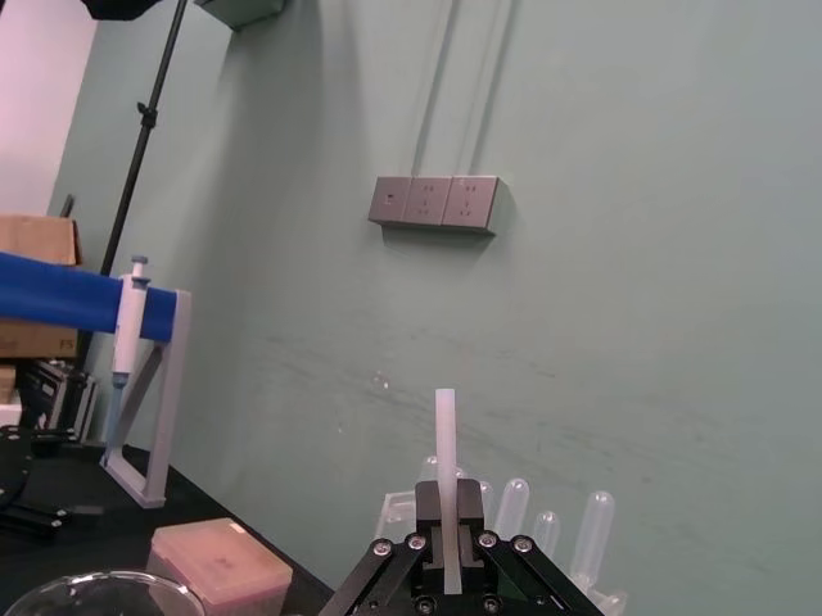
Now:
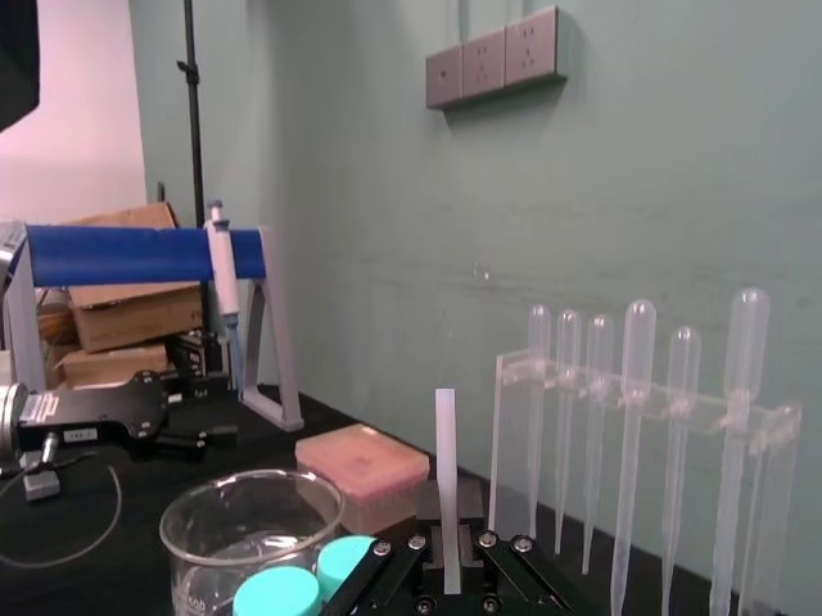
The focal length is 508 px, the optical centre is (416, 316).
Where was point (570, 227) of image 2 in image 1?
[471, 363]
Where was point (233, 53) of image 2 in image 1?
[194, 105]
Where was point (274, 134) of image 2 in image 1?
[213, 191]
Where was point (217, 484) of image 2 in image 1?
[72, 581]
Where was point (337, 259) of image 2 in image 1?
[242, 329]
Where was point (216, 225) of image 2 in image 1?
[135, 281]
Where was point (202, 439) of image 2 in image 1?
[59, 518]
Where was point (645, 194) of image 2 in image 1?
[538, 352]
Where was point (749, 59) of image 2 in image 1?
[634, 270]
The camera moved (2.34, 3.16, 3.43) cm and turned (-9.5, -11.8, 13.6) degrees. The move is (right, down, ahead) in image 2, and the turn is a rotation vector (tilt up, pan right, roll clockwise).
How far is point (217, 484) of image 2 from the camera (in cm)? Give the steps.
Match in image 1: (72, 581)
Lens distortion: small
Corrected for the turn = (72, 581) rotated by (9.5, 11.8, -13.6) degrees = (274, 513)
Shift in x = 274 − 217 = 57 px
Pixels from centre = 274 − 416 = -142 px
Depth = (focal length × move right − pixels from centre × move ahead) / shift = (508 × 2.34 − (-142) × 3.43) / 57 = (1188.72 − (-487.06)) / 57 = 1675.78 / 57 = 29.4 cm
